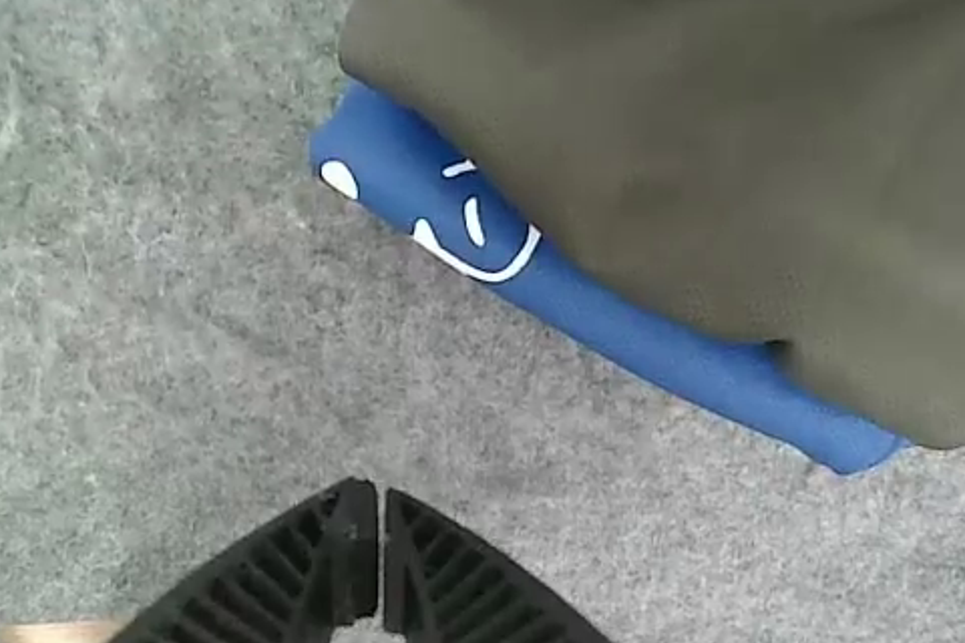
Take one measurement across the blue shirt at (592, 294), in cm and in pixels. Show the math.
True span ≈ 14.3 cm
Edges: (327, 120), (861, 471)
Span in the image = √((861 − 327)² + (471 − 120)²) = 639 px
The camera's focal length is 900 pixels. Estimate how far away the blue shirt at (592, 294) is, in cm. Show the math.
Distance = focal length × true span / span in the image = 900 × 14.3 / 639 = 20.1 cm
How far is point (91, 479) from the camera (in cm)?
24.5
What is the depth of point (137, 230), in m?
0.231
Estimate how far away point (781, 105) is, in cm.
16.9
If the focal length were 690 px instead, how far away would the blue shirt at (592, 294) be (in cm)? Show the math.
Distance = focal length × true span / span in the image = 690 × 14.3 / 639 = 15.4 cm
